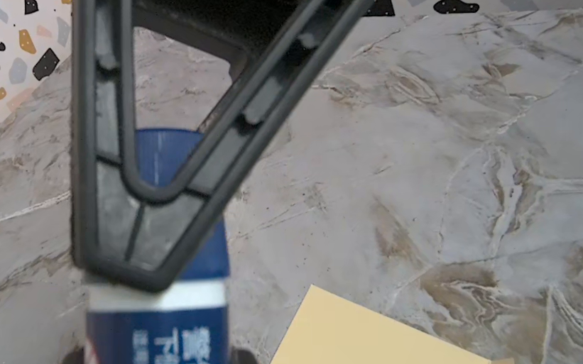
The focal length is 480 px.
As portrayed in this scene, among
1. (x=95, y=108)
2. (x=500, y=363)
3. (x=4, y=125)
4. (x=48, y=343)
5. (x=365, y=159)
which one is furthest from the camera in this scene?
(x=4, y=125)

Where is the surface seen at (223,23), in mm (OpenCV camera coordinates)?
(-17, -37, 117)

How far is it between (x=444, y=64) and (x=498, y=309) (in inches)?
10.19

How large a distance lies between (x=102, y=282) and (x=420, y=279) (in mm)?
316

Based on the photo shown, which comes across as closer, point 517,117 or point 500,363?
point 500,363

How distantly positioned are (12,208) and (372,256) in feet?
1.167

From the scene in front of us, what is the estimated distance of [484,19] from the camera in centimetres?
57.9

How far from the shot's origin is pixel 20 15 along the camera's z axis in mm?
612

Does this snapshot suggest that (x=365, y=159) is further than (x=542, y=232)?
Yes

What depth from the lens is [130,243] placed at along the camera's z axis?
0.072 metres

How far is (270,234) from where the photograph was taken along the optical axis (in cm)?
40.6

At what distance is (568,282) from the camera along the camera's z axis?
359mm

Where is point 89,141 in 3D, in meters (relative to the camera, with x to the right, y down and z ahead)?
(-0.032, -0.006, 0.070)

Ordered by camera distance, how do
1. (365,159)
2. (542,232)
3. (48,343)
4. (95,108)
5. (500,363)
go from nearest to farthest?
(95,108) < (500,363) < (48,343) < (542,232) < (365,159)

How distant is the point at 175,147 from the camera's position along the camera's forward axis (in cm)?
7.9

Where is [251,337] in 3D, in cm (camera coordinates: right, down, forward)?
(-3.2, 9.8, 34.8)

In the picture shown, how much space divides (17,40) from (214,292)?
689 mm

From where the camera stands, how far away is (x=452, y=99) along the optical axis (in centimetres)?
49.3

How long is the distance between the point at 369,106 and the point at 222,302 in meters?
0.437

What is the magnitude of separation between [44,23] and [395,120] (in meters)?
0.530

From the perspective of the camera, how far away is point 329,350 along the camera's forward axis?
337mm

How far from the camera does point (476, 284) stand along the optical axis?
0.363 meters

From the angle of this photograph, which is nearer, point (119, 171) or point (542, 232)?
point (119, 171)
